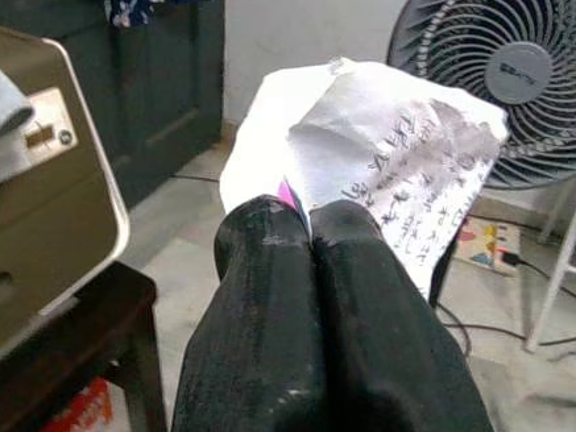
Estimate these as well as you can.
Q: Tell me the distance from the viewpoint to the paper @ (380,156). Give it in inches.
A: 4.9in
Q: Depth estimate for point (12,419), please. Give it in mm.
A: 445mm
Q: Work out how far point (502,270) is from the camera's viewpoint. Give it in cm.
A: 126.0cm
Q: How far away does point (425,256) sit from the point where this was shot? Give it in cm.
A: 14.8cm
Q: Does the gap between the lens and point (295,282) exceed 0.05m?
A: yes
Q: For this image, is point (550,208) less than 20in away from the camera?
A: no
